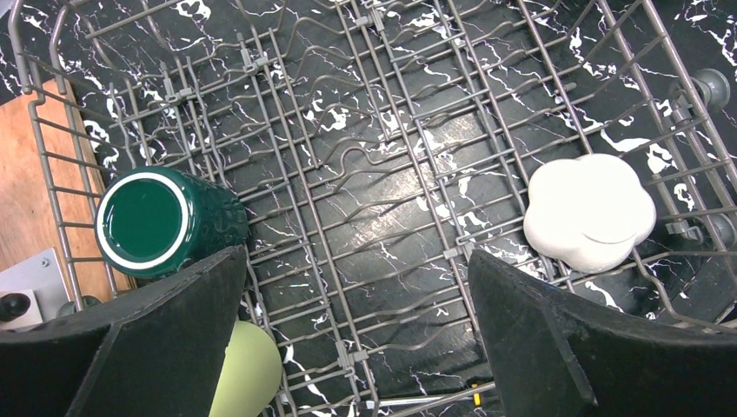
In the unaltered camera image, is the pale yellow-green mug seen at (249,380) to the left or right of the gripper? left
After turning this image 90 degrees to the left, is the dark green mug seen at (172,217) in the top or bottom half? bottom
Dragging the pale yellow-green mug seen at (249,380) to the left in the image: toward the centre or away from the centre? away from the centre
